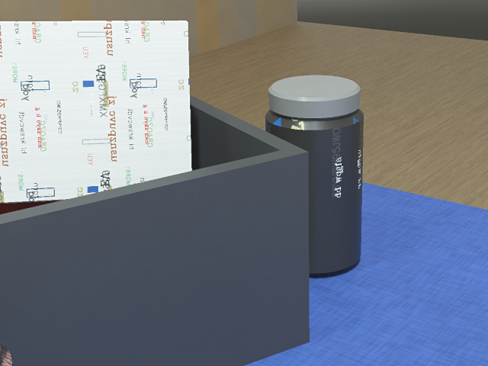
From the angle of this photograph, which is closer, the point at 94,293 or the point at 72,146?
the point at 94,293

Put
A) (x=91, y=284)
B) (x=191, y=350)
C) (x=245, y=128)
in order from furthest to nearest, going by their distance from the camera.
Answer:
(x=245, y=128) → (x=191, y=350) → (x=91, y=284)

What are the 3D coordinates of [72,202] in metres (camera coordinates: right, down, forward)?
(-0.082, 0.009, 0.400)

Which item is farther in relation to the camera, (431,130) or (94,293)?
(431,130)

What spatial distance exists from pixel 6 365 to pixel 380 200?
425mm

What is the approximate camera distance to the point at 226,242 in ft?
1.464

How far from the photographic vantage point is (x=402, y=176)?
2.877 meters

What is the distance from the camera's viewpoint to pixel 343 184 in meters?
0.549

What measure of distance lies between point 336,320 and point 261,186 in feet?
0.400

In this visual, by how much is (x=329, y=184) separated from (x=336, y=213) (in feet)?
0.072

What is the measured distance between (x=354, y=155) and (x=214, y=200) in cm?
14.7

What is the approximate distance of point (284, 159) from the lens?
449mm

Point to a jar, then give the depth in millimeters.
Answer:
[333,162], 540 millimeters

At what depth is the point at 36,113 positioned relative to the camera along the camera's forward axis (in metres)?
0.456

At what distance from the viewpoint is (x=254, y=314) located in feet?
1.546

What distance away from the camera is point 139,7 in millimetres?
4270

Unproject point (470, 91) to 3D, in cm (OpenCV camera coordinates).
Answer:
(103.7, -42.0, 384.0)

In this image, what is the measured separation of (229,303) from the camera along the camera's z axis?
460 millimetres
